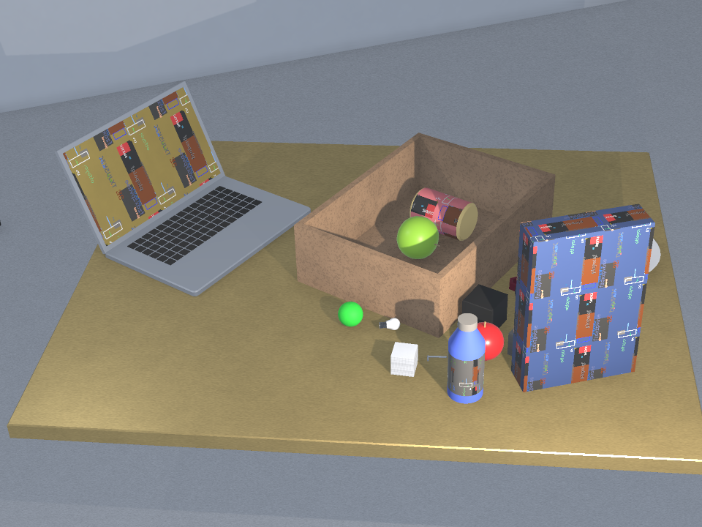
From the camera's viewpoint, the closer of the point at (9, 249) and the can @ (445, 213) is the can @ (445, 213).
From the camera's viewpoint, the closer of the laptop @ (170, 196) and the ball @ (350, 314) is the ball.
From the camera's viewpoint, the closer of the point at (461, 238) and the box @ (580, 296) is the box @ (580, 296).
